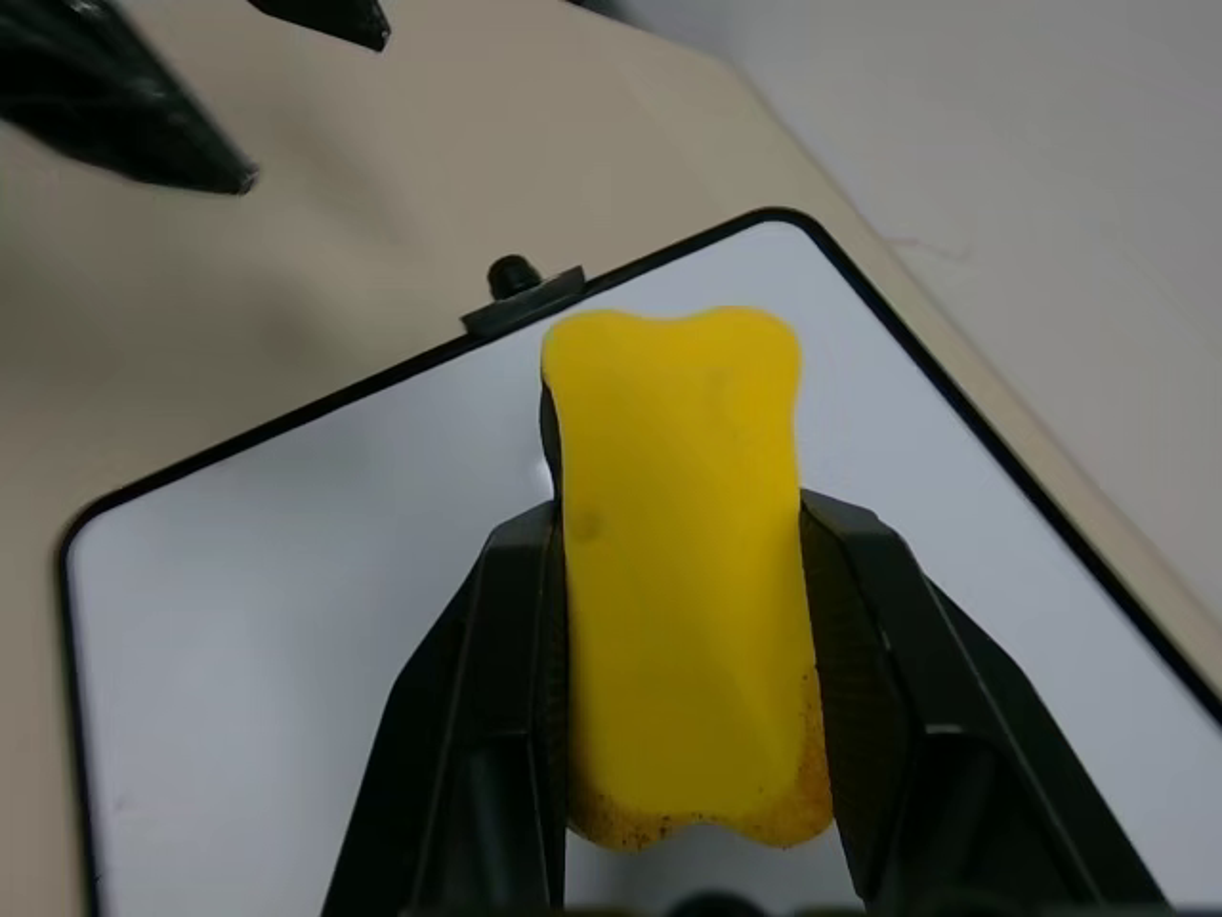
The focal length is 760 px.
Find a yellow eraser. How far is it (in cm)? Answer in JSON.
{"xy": [694, 702], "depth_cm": 8.1}
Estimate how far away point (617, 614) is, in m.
0.084
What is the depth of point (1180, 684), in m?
0.129
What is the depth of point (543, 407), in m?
0.105
